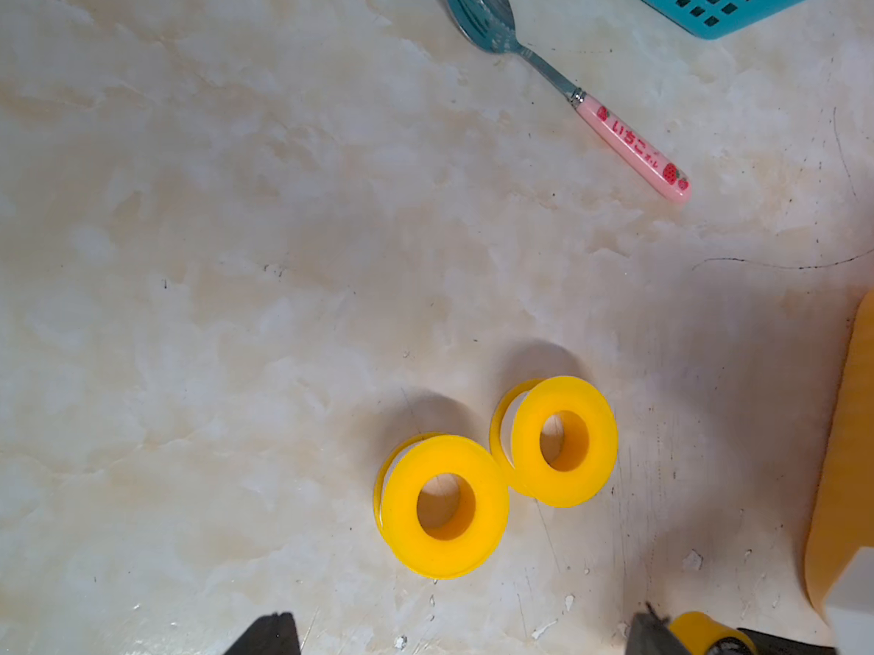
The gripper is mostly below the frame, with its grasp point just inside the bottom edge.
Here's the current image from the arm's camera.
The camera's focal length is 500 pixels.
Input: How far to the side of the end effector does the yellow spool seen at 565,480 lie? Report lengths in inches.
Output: 2.1 in right
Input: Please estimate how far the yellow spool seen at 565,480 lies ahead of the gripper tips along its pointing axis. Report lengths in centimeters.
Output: Approximately 12.0 cm
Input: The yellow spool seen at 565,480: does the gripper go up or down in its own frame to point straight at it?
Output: Down
